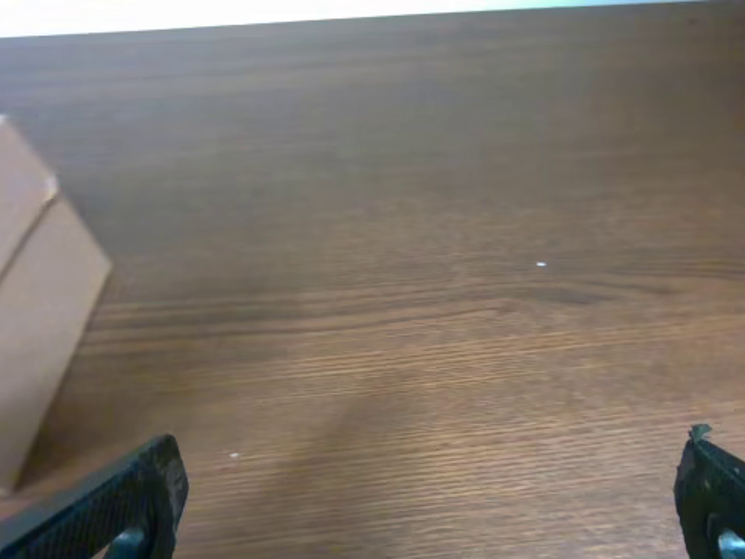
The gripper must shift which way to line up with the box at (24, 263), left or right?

Left

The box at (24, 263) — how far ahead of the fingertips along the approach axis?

13.8 centimetres

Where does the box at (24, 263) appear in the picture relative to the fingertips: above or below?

Above

